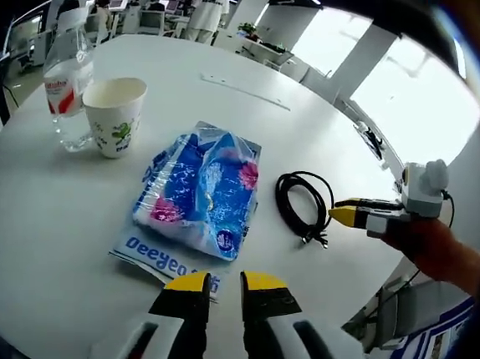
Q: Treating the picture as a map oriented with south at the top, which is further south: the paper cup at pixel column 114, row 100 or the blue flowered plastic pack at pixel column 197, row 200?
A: the paper cup
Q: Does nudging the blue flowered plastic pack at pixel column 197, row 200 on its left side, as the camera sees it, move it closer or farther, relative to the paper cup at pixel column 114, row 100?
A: farther
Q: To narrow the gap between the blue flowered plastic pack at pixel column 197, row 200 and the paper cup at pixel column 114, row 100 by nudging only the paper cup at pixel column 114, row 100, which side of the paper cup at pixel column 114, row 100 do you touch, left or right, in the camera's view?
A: left
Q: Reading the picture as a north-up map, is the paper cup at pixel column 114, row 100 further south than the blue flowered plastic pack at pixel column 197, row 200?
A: no
